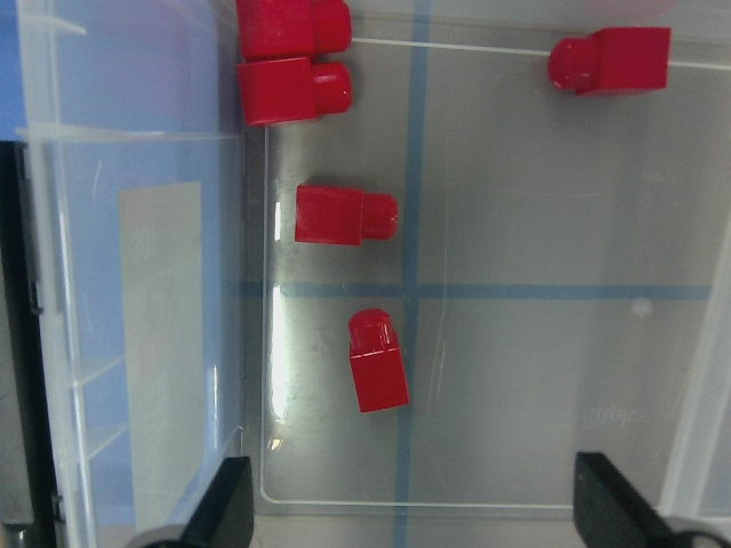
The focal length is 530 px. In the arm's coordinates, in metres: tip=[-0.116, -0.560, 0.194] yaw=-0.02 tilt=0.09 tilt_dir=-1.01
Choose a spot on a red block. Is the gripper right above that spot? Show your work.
Red block: at (377, 364)
Going straight down, the gripper lands at: (378, 323)
Offset right in the image ≈ -0.001 m
Offset up in the image ≈ -0.023 m
Image right, in the arm's axes = (cos(yaw), sin(yaw)) = (cos(-0.02), sin(-0.02)) = (1.000, -0.020)
Image up, in the arm's axes = (-sin(yaw), cos(yaw)) = (0.020, 1.000)
Move = offset right × image right + offset up × image up = -0.001 × (1.000, -0.020) + (-0.023) × (0.020, 1.000) = (-0.001, -0.023) m
Goal = tip + move = (-0.116, -0.560) + (-0.001, -0.023) = (-0.117, -0.583) m
Length of the move = √((-0.001)² + (-0.023)²) = 0.023 m
Lined up (within 0.02 m)? 0.023 ≥ 0.02, so no
